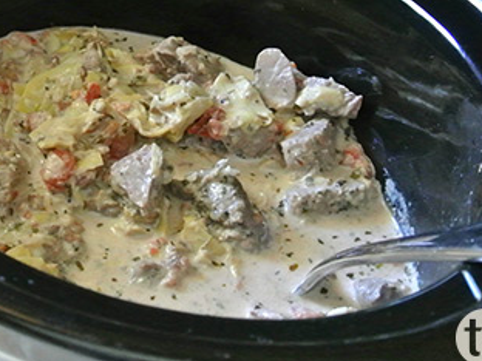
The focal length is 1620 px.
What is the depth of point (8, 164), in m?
0.662
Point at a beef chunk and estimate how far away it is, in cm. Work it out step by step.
Pixel: (226, 205)
Endpoints: (195, 172), (261, 247)
Apparent span = √((261 − 195)² + (247 − 172)²) = 100 px
True span ≈ 4.1 cm
Depth = focal length × true span / apparent span = 1620 × 4.1 / 100 = 66.4 cm
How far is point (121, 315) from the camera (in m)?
0.506
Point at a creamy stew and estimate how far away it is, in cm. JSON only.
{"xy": [153, 172], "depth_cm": 65.4}
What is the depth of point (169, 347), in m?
0.497
